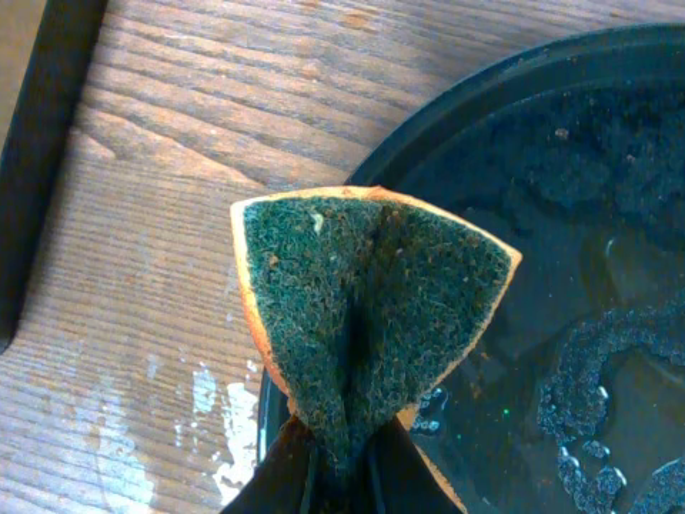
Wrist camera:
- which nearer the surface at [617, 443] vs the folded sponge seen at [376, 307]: the folded sponge seen at [376, 307]
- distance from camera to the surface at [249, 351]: 8.5 in
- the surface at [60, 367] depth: 8.6 in
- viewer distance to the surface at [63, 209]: 9.0 in
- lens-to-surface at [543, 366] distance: 8.2 in
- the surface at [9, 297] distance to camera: 8.3 in
